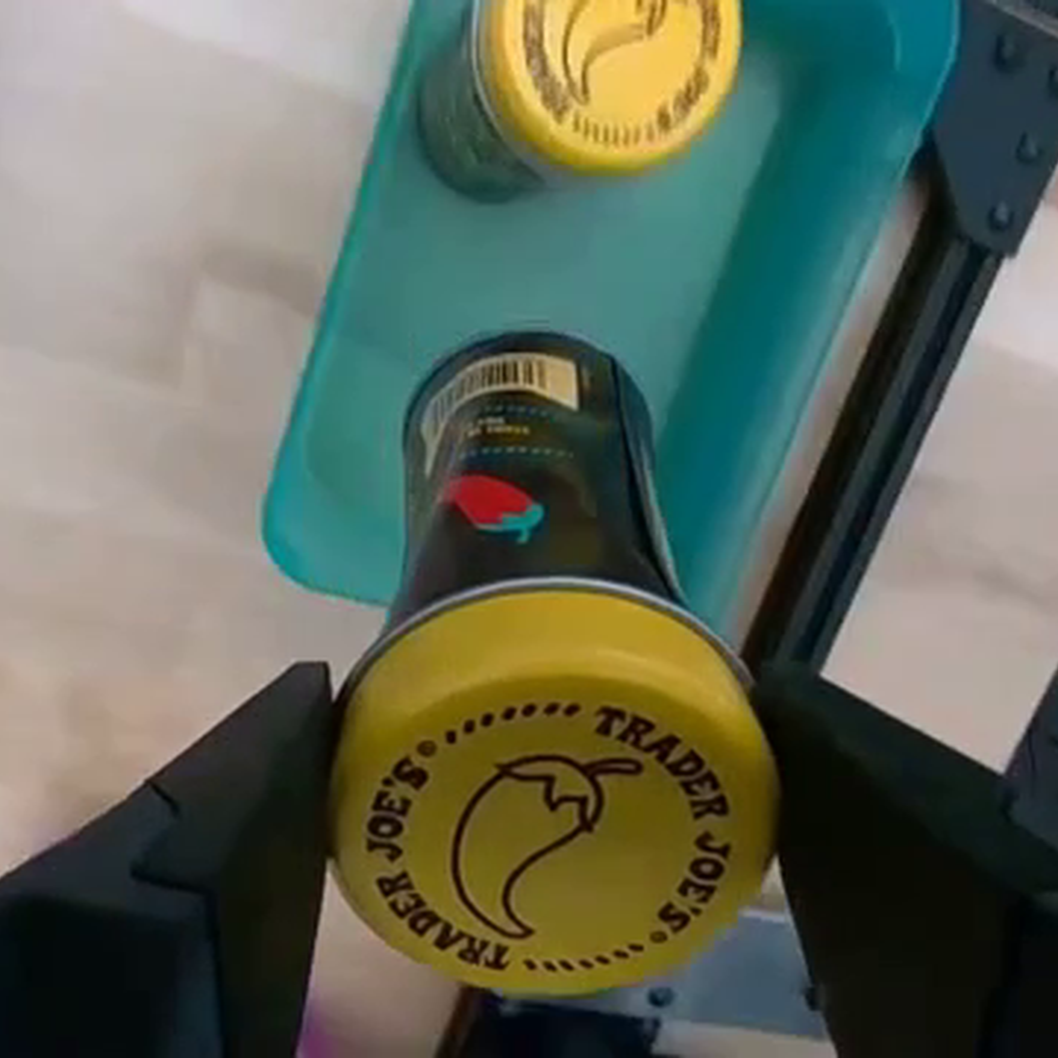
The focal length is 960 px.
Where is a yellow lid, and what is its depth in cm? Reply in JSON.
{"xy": [556, 792], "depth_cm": 9.3}
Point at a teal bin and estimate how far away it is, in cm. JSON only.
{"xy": [695, 263], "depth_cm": 29.6}
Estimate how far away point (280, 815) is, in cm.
7.4
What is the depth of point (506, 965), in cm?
10.4
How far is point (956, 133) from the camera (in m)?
0.28
